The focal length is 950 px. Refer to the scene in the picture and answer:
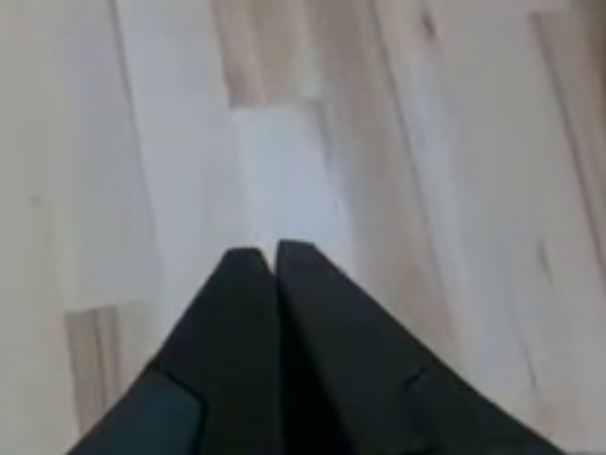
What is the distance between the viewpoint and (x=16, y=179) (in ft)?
1.342

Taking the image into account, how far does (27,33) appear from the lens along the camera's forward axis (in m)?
0.421

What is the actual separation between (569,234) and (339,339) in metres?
0.398

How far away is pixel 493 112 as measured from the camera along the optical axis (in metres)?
0.464

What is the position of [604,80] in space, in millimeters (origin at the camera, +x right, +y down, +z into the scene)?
(145, -73, 480)

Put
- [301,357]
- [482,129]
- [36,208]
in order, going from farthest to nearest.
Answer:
[482,129]
[36,208]
[301,357]

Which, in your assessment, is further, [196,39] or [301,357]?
[196,39]

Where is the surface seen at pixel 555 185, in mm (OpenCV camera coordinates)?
(116, -21, 465)

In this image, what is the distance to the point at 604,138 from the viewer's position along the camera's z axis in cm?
47.5

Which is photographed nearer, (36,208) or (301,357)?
(301,357)

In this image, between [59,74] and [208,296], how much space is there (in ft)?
1.161

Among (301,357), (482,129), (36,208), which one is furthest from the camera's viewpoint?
(482,129)

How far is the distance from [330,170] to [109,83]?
0.109 metres

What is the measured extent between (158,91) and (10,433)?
16.2cm

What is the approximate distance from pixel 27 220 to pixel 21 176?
2.0 centimetres

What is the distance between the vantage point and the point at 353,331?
0.278 feet

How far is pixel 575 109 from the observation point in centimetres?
47.4

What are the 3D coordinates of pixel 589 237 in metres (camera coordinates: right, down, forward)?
(0.130, 0.003, 0.464)

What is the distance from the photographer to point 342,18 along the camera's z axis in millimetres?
456

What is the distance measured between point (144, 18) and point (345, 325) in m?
0.373

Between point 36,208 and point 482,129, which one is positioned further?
point 482,129

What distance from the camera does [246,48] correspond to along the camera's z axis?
0.443 metres

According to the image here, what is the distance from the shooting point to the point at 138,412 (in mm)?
67
